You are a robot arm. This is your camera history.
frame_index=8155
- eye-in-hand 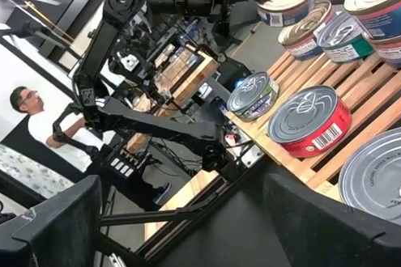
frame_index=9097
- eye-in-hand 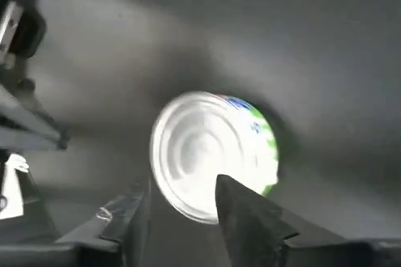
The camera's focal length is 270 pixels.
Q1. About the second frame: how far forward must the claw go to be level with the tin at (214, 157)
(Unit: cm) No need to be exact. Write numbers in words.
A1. six centimetres

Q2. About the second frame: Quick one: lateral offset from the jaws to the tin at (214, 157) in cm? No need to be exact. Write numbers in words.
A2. two centimetres right

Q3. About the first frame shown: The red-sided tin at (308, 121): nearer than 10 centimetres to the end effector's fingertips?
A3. nope

